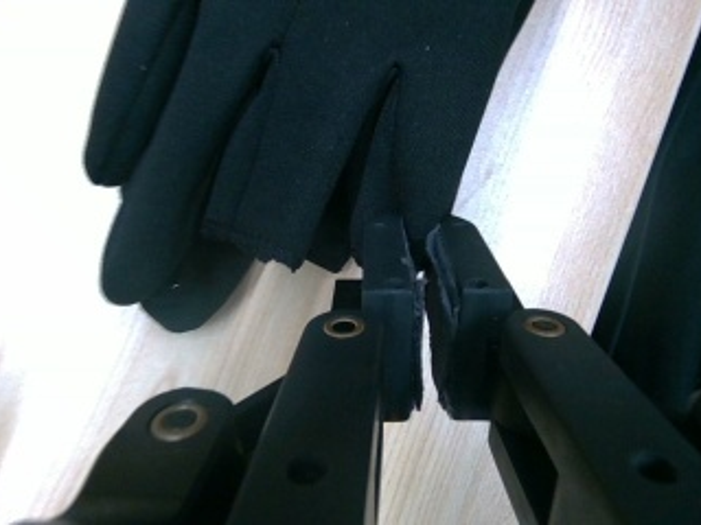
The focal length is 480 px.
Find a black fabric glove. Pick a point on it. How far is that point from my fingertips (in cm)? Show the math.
Where the fingertips would meet: pixel (404, 242), depth ≈ 10.8 cm
Black fabric glove: pixel (288, 112), depth ≈ 13.4 cm
Forward = object depth - fingertip depth = 13.4 - 10.8 = 2.6 cm
Right of the fingertips ≈ -3.2 cm
Down from the fingertips ≈ -3.8 cm
Straight-line distance = sqrt(forward^2 + right^2 + down^2) = sqrt(2.6^2 + (-3.2)^2 + (-3.8)^2) = 5.6 cm
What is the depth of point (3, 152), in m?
0.144
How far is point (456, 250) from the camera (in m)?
0.097
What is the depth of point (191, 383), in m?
0.148
